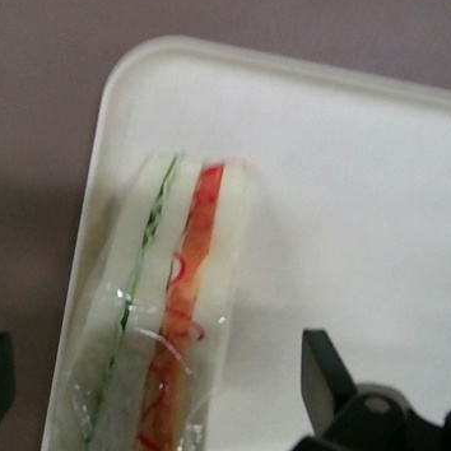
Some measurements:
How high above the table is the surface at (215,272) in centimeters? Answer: 3.1 cm
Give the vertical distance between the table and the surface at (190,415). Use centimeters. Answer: 6.1 cm
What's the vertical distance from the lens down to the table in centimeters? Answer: 24.6 cm
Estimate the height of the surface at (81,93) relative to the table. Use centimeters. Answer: 0.0 cm
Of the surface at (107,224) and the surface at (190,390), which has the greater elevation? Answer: the surface at (190,390)
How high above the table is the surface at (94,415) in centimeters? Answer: 6.5 cm
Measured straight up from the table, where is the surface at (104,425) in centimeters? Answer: 6.7 cm
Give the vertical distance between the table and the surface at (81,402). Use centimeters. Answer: 6.1 cm
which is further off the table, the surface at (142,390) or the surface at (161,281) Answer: the surface at (142,390)
